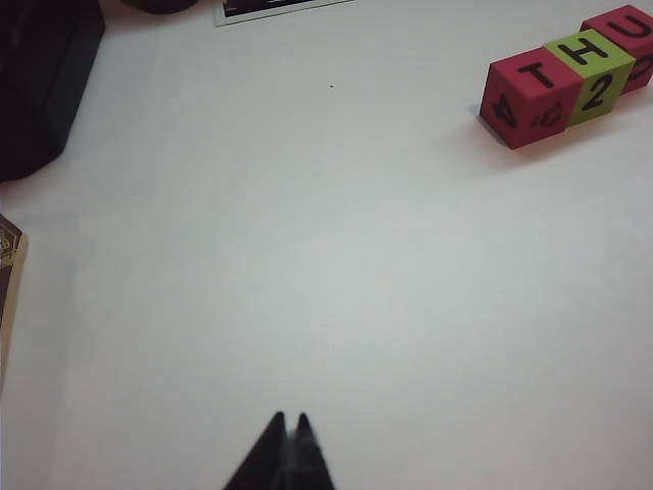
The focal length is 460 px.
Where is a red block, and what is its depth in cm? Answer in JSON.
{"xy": [532, 87], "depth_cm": 34.9}
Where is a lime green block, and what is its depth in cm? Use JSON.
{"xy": [604, 65], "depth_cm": 35.8}
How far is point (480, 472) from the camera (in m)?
0.246
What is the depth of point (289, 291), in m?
0.320
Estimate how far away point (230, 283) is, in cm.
32.8
